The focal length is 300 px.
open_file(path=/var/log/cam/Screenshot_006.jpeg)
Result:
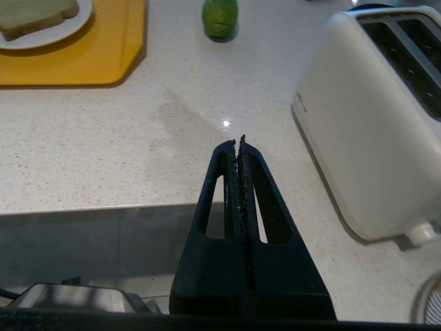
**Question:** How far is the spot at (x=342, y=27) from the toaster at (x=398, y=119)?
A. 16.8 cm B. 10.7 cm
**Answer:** B

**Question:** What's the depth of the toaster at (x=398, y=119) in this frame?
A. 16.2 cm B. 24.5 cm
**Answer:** B

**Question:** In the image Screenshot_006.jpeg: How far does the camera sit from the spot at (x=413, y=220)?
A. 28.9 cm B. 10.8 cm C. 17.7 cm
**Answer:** A

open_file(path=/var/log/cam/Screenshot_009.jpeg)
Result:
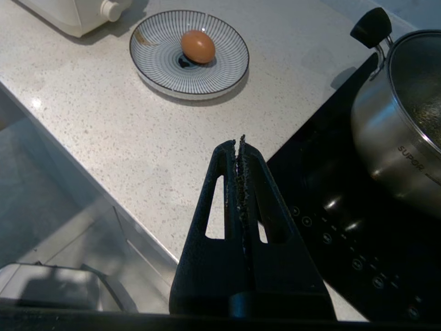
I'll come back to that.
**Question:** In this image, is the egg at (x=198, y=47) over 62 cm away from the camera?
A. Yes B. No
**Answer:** B

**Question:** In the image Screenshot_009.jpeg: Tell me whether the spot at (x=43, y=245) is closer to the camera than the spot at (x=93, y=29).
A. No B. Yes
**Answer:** A

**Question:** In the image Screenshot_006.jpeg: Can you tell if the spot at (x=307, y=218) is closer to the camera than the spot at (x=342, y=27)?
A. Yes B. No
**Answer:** B

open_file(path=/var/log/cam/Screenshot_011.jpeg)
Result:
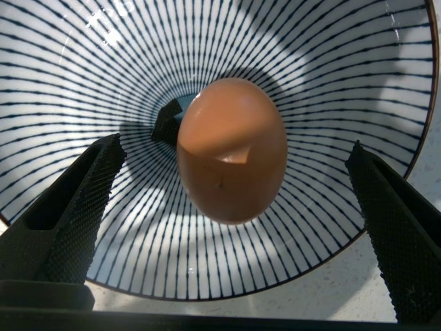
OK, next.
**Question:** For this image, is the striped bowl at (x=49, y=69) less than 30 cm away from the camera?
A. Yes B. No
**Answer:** A

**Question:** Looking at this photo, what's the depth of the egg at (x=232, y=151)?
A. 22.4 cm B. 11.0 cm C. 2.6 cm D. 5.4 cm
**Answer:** B

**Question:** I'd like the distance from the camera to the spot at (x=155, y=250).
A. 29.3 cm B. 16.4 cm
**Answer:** B

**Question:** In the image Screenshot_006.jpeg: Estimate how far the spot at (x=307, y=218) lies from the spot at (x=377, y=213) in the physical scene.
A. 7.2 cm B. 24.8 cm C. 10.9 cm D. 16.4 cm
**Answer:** A

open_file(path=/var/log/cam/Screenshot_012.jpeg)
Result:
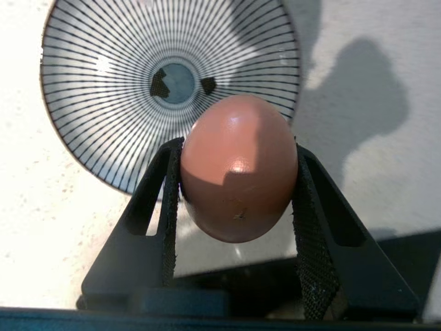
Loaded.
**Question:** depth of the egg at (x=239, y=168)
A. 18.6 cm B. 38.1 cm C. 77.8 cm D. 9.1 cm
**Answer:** D

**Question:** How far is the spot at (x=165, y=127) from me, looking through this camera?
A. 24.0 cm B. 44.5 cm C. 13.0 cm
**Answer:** A

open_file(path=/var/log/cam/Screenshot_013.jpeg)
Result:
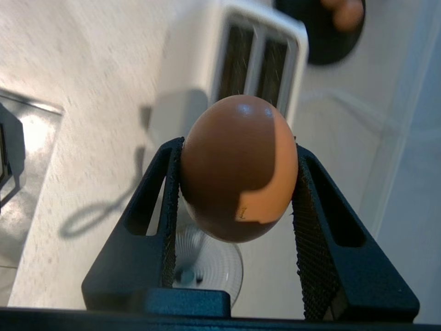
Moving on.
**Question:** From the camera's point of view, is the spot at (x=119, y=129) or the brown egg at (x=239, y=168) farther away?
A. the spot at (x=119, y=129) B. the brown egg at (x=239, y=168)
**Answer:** A

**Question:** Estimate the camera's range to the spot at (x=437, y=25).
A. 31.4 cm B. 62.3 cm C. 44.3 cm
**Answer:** B

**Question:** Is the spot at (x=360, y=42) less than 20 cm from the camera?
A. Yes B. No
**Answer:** B

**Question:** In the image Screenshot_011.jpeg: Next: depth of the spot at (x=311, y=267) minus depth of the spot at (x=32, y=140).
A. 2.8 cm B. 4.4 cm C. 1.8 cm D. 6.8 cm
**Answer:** A

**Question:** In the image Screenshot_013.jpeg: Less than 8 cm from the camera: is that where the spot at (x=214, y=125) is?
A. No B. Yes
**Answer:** A

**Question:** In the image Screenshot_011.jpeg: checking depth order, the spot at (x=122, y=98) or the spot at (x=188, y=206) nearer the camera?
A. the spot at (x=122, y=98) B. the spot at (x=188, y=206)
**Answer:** A

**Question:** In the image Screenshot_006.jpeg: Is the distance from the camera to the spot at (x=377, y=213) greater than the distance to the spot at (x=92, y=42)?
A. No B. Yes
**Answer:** A

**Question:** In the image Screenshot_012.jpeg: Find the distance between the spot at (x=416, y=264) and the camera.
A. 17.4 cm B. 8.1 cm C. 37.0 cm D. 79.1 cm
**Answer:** C

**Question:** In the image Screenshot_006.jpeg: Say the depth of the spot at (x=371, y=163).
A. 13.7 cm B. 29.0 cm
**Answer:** B

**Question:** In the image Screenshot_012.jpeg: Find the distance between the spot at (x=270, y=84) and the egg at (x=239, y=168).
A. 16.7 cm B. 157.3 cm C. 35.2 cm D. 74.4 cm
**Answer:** A

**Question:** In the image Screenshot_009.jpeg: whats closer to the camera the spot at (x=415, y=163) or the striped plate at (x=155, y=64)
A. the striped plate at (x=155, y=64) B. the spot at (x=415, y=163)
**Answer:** B

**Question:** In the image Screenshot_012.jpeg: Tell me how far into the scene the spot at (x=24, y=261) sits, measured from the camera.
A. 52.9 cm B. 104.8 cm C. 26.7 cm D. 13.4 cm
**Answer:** C

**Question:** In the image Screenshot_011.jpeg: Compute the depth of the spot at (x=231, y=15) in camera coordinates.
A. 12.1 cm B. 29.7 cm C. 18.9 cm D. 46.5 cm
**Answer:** A

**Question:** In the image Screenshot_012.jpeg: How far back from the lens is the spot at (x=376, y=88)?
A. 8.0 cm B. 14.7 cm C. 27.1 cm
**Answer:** C

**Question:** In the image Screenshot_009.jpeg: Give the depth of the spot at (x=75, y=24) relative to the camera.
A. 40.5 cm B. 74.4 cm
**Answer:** A

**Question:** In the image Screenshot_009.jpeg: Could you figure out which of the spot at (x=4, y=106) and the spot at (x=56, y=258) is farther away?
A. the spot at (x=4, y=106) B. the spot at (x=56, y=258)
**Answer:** B

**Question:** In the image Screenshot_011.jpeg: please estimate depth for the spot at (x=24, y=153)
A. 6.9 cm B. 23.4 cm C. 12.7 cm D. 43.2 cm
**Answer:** C

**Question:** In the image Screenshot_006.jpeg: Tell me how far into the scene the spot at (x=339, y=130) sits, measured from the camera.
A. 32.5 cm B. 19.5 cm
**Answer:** A

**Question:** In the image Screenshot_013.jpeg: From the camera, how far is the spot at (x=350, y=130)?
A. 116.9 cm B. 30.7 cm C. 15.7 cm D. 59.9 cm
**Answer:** D

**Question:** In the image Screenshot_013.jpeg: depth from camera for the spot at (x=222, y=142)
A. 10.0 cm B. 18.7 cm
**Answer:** A

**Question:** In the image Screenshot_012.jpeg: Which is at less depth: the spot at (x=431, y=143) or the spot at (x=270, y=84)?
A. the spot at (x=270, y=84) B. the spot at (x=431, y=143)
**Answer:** A

